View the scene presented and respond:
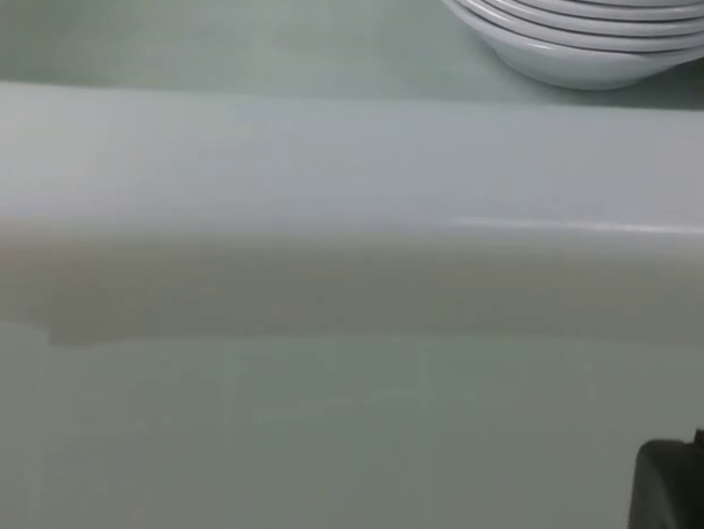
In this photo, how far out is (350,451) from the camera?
0.18m

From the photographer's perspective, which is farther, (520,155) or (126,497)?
(126,497)

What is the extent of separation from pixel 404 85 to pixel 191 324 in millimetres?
317

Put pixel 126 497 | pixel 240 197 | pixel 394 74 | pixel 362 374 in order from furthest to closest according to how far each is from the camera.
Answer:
pixel 394 74
pixel 126 497
pixel 362 374
pixel 240 197

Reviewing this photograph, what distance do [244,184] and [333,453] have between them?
70 millimetres

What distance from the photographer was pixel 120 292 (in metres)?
0.12

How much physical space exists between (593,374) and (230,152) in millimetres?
68

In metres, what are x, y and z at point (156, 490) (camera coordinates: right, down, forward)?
(-0.035, 0.041, 0.186)

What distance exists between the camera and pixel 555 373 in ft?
0.52

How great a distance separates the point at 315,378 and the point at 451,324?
38mm

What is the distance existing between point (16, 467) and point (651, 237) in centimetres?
11.5

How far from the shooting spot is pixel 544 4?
0.39 m

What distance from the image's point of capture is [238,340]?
13.0 cm

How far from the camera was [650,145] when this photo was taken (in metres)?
0.13

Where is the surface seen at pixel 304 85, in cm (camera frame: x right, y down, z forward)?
(-1.9, -7.4, 42.7)

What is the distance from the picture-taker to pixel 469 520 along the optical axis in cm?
19.7

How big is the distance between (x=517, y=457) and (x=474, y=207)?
2.77 inches

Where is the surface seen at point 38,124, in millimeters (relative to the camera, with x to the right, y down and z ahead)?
(-38, -17, 126)

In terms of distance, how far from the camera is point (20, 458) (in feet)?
0.58

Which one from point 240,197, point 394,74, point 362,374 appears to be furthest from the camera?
point 394,74

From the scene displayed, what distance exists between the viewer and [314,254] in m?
0.12

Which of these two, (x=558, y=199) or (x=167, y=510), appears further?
(x=167, y=510)

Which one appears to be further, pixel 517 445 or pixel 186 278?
pixel 517 445
